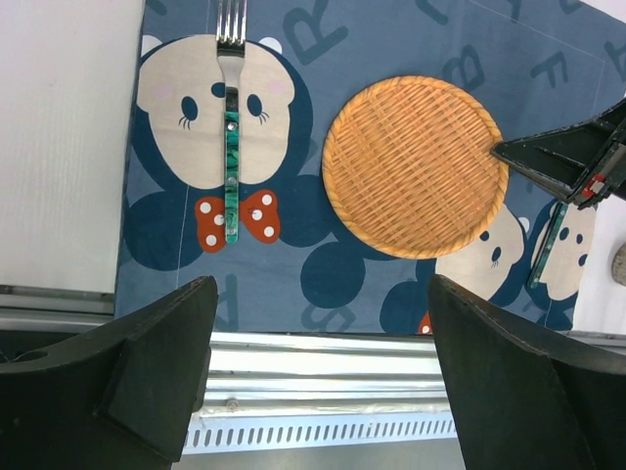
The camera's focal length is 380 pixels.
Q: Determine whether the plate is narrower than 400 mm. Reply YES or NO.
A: YES
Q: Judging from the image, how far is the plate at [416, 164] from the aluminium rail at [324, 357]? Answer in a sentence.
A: In the real scene, the plate and the aluminium rail are separated by 226 mm, point to point.
